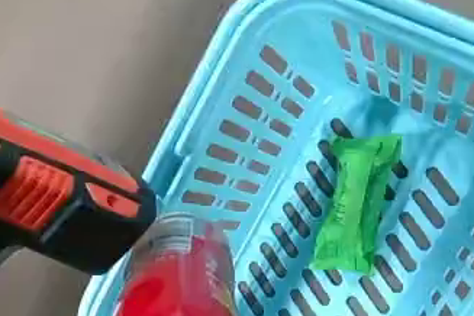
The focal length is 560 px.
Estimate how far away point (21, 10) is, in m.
0.651
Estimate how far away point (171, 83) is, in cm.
57.4
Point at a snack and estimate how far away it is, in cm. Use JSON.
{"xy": [352, 200], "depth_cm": 46.1}
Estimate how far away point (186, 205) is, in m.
0.417
